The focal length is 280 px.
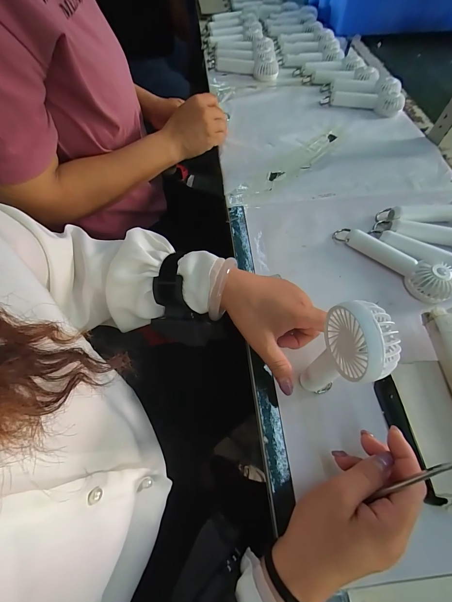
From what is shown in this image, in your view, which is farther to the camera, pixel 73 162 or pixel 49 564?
pixel 73 162

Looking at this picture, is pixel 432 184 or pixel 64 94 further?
pixel 432 184

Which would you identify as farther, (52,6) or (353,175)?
(353,175)

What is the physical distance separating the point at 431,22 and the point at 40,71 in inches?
44.60

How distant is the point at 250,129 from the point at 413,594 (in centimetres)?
68.1

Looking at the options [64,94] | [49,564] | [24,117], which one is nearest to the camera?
[49,564]

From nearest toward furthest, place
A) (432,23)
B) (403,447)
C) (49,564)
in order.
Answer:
(49,564)
(403,447)
(432,23)

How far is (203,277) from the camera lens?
282 mm

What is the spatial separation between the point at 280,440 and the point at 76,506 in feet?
0.61

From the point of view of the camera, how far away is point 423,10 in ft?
2.59

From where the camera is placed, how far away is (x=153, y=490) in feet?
0.88

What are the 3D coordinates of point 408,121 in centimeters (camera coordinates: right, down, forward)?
(37.7, -37.0, 58.0)

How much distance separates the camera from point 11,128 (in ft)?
0.96

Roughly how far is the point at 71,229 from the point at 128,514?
29.0 centimetres

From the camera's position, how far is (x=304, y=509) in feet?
0.70

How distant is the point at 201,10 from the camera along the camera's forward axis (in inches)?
39.12

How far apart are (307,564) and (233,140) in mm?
607

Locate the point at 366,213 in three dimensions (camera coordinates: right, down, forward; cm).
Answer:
(22.4, -14.0, 44.7)

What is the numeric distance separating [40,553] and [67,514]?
0.02 meters

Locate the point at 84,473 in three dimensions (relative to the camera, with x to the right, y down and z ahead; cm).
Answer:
(-9.7, 11.8, 19.2)

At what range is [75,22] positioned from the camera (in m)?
0.33

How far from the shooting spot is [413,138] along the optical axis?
54.8 cm

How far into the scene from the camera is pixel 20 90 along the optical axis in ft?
0.93
